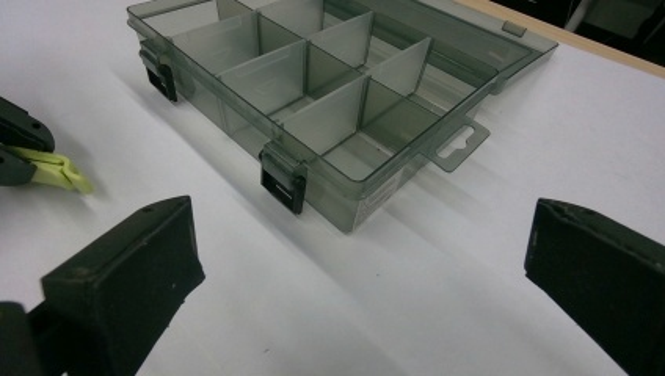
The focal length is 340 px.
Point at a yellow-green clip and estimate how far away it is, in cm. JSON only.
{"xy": [57, 173], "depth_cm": 15.8}
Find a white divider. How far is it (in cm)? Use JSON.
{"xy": [342, 39], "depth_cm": 23.0}
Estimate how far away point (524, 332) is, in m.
0.144
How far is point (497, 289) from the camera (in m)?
0.156
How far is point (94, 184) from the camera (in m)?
0.176
